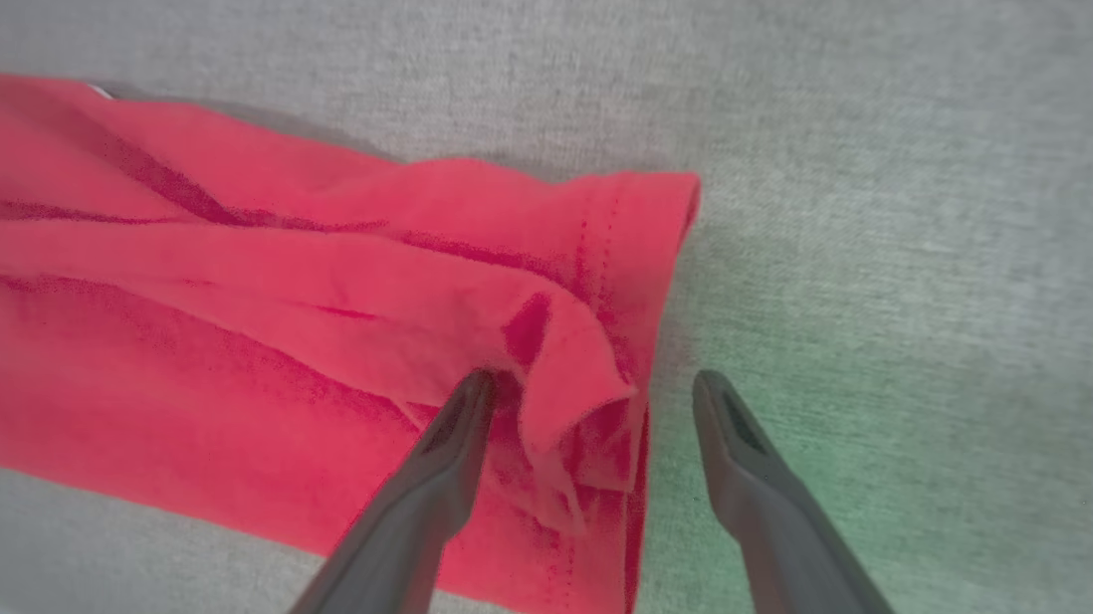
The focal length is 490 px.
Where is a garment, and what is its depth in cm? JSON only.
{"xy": [291, 322], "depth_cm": 11.6}
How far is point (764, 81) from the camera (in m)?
0.108
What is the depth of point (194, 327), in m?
0.132
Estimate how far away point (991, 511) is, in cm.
9.9
